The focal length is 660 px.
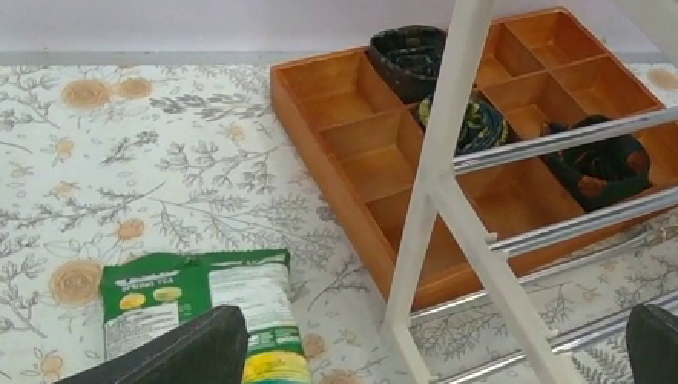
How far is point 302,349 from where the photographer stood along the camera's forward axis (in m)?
0.46

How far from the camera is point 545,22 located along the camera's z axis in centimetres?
71.4

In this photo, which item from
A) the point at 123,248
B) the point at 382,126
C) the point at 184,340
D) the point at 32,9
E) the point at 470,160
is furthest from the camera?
the point at 32,9

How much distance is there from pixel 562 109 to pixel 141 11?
41.6cm

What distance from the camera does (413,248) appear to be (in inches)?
15.52

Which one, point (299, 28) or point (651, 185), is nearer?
point (651, 185)

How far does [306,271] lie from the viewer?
52.7 cm

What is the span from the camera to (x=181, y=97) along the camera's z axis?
0.64 metres

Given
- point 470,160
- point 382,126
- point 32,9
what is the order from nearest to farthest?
point 470,160
point 382,126
point 32,9

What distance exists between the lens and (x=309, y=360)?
0.48 meters

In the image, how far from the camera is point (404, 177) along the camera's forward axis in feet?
1.93

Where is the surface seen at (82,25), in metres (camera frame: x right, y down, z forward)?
(-0.236, -0.155, 0.674)

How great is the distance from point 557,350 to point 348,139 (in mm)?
340

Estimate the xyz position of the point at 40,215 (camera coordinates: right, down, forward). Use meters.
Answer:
(-0.223, 0.019, 0.545)

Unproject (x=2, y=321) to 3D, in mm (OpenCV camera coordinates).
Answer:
(-225, 90, 486)

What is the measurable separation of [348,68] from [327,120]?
5.5 centimetres

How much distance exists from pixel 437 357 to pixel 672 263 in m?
0.24

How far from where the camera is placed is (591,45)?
2.242 feet

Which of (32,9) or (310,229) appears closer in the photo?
(310,229)

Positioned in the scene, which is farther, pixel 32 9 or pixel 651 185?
pixel 32 9

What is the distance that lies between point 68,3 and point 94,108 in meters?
0.11

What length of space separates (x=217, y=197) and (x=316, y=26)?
0.773ft

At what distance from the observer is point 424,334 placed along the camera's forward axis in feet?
1.62
